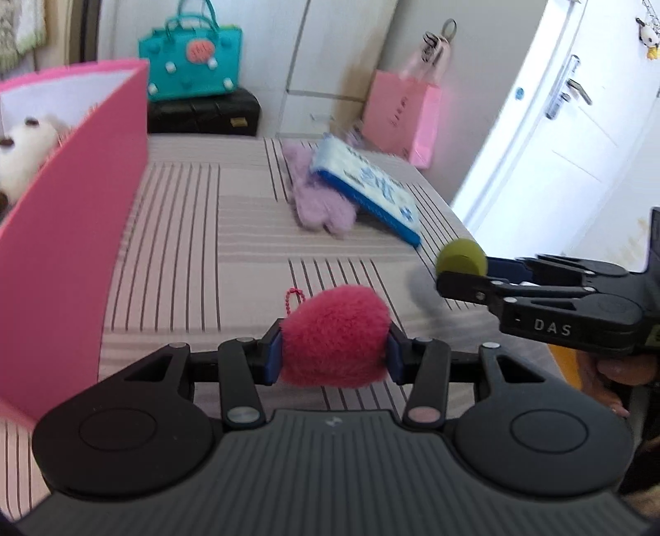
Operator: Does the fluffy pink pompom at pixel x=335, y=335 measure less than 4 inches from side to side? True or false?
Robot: true
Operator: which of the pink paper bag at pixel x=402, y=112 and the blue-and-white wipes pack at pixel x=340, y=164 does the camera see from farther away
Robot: The pink paper bag is the more distant one.
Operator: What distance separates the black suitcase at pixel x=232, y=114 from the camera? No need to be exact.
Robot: The camera is 31 inches from the black suitcase at pixel x=232, y=114.
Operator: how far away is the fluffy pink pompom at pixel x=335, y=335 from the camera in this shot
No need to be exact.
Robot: The camera is 5 inches from the fluffy pink pompom at pixel x=335, y=335.
